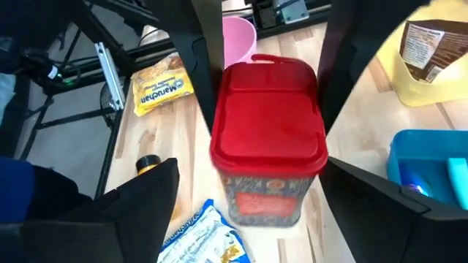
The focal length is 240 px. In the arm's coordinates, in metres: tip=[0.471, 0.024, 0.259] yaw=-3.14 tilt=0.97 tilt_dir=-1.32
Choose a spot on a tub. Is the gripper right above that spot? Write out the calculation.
Tub: at (267, 146)
Going straight down, the gripper lands at: (256, 170)
Offset right in the picture ≈ 0.010 m
Offset up in the picture ≈ 0.001 m
Picture right, in the arm's axes = (cos(yaw), sin(yaw)) = (cos(-3.14), sin(-3.14)) = (-1.000, -0.002)
Picture up, in the arm's axes = (-sin(yaw), cos(yaw)) = (0.002, -1.000)
Move = offset right × picture right + offset up × picture up = 0.010 × (-1.000, -0.002) + 0.001 × (0.002, -1.000) = (-0.010, -0.001) m
Target = tip + move = (0.471, 0.024) + (-0.010, -0.001) = (0.461, 0.023) m
Distance to move = √((-0.010)² + (-0.001)²) = 0.010 m
Lined up (within 0.02 m)? 0.010 < 0.02, so yes
